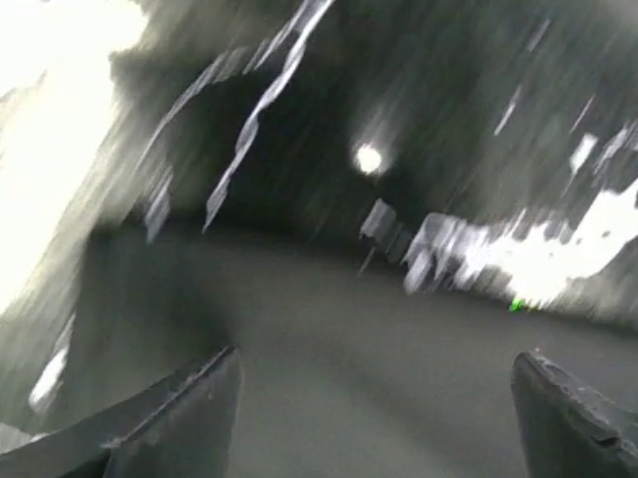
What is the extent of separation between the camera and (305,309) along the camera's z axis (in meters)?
0.160

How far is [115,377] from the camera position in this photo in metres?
0.163

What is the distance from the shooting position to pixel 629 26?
0.140 m

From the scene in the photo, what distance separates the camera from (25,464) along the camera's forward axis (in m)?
0.082

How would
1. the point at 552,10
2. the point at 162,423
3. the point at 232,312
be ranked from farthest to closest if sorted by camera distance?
the point at 232,312 > the point at 552,10 > the point at 162,423

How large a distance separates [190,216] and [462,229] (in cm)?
6.5

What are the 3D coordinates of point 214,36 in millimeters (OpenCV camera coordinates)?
(-21, -41, 135)

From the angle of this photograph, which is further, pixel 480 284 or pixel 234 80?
pixel 480 284

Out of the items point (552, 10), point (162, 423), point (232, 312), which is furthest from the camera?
point (232, 312)

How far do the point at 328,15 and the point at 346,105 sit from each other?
1.9cm

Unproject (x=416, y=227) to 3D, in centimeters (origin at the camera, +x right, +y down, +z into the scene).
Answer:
(2.4, -0.3, 15.4)

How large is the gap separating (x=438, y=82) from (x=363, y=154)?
2.3cm

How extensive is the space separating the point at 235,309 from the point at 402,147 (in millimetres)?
56

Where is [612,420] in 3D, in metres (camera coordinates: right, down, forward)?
(0.047, 0.029, 0.096)

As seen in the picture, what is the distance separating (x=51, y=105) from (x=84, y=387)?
6.9cm

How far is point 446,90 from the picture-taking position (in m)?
0.142

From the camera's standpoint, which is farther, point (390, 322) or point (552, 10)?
point (390, 322)

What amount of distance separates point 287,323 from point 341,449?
0.144 feet

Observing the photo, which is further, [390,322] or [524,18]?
[390,322]

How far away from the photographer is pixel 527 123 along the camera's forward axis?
0.481 ft

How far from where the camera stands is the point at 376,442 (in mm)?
178

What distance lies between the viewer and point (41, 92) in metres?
0.136

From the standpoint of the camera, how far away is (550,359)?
0.173 meters
